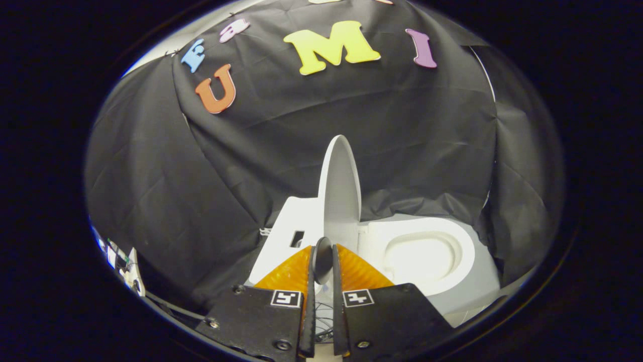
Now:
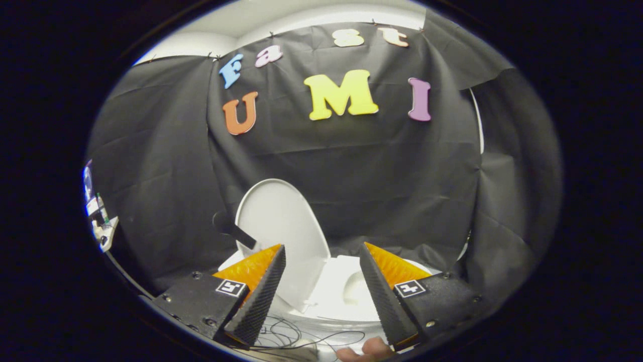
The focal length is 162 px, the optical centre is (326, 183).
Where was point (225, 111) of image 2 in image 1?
[199, 93]
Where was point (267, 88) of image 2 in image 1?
[240, 57]
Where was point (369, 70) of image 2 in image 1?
[359, 21]
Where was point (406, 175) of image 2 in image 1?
[421, 122]
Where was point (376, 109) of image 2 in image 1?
[377, 56]
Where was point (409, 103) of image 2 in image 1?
[412, 50]
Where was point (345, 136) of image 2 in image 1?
[347, 86]
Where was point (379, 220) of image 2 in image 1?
[398, 173]
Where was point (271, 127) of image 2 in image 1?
[256, 93]
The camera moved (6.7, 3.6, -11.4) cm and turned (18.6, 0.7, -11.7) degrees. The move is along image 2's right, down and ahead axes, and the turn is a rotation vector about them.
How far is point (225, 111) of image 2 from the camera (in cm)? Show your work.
Same point in image 1: (199, 93)
Lens distortion: too large to triangulate
Depth ~ 91.2 cm
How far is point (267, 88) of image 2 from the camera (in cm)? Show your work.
Same point in image 1: (240, 57)
Lens distortion: too large to triangulate
Depth ~ 84.4 cm
